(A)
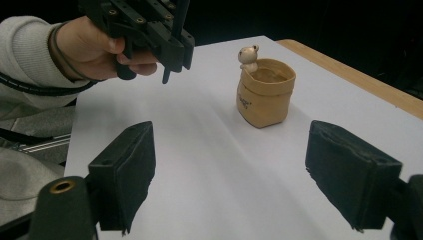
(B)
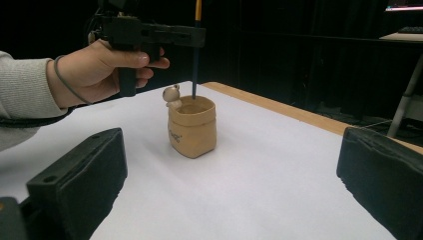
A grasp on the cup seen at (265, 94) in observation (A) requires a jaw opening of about 75mm.
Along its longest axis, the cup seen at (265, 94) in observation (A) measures 106mm.
